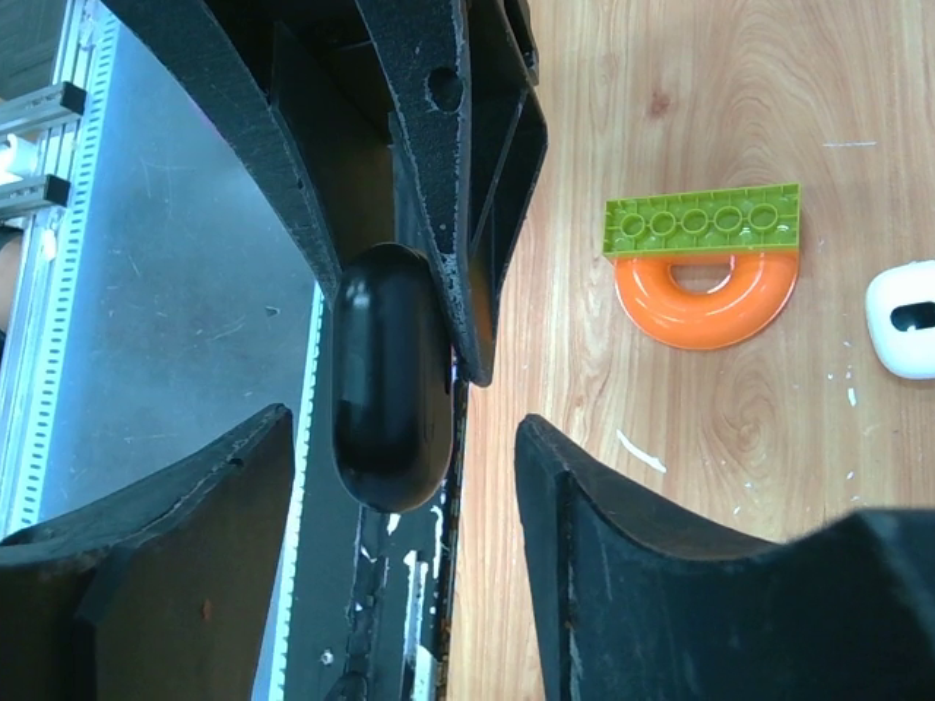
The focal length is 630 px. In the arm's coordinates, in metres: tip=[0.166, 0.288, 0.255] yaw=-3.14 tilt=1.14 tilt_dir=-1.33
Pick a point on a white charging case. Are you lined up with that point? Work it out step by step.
White charging case: at (931, 310)
Going straight down, the gripper lands at: (402, 422)
Offset right in the image ≈ 0.149 m
Offset up in the image ≈ 0.060 m
Image right, in the arm's axes = (cos(yaw), sin(yaw)) = (cos(-3.14), sin(-3.14)) = (-1.000, -0.002)
Image up, in the arm's axes = (-sin(yaw), cos(yaw)) = (0.002, -1.000)
Move = offset right · image right + offset up · image up = 0.149 · (-1.000, -0.002) + 0.060 · (0.002, -1.000) = (-0.149, -0.060) m
Goal = tip + move = (0.166, 0.288) + (-0.149, -0.060) = (0.017, 0.228) m
Length of the move = √((-0.149)² + (-0.060)²) = 0.161 m
Lined up (within 0.02 m)? 0.161 ≥ 0.02, so no
